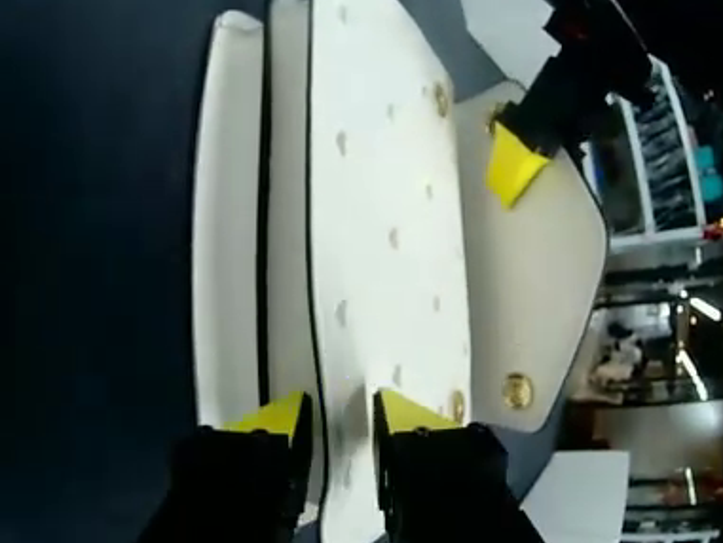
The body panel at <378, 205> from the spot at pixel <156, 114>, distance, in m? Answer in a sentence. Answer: The 3D distance between the body panel at <378, 205> and the spot at pixel <156, 114> comes to 0.086 m.
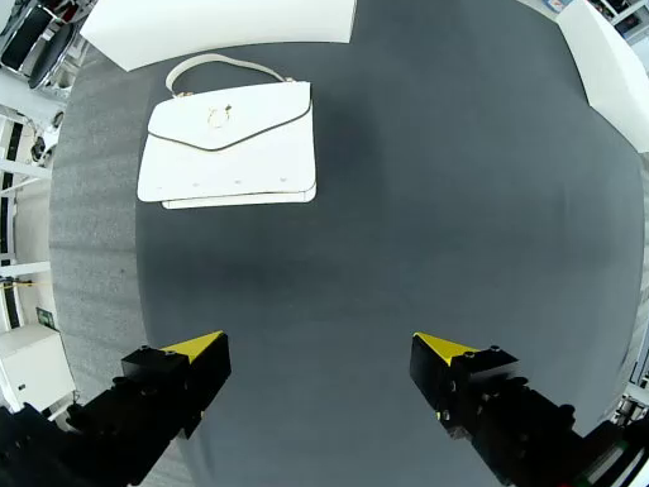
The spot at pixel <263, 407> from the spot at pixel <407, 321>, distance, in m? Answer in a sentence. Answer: The 3D distance between the spot at pixel <263, 407> and the spot at pixel <407, 321> comes to 0.233 m.
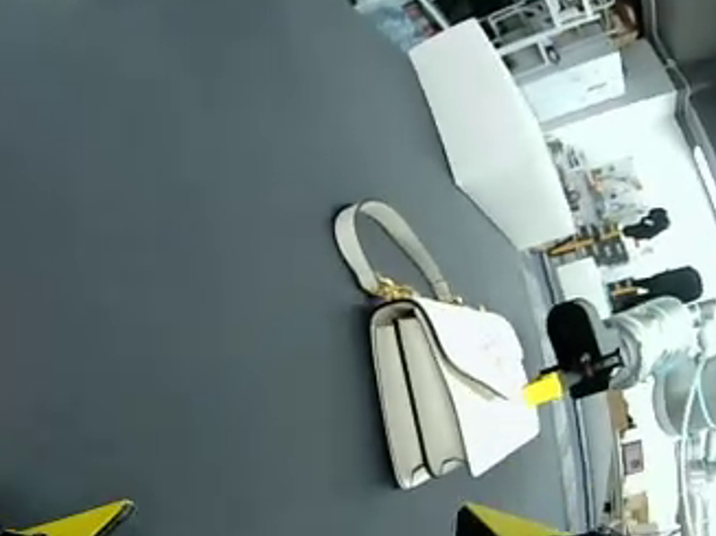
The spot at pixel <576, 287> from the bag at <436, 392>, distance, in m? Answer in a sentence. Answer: The 3D distance between the spot at pixel <576, 287> and the bag at <436, 392> comes to 1.565 m.
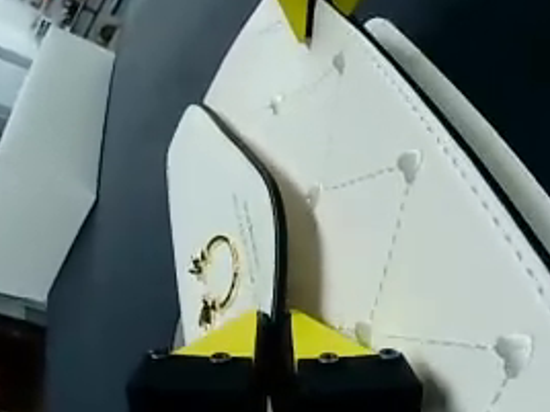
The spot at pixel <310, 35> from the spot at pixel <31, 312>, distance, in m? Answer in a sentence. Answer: The 3D distance between the spot at pixel <310, 35> and the spot at pixel <31, 312> comes to 3.865 m.
